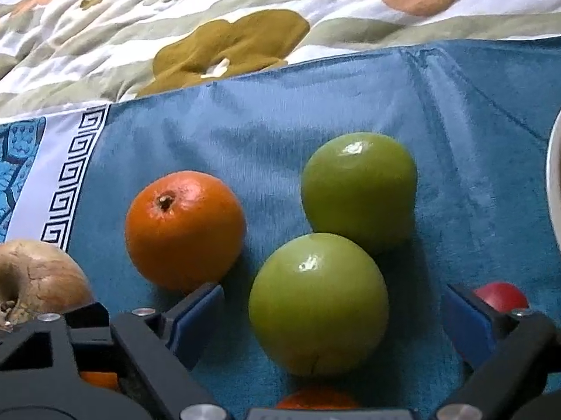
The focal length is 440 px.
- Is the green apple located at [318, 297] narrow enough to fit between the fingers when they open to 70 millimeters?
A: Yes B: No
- A: Yes
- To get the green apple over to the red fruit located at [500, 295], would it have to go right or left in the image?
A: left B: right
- B: right
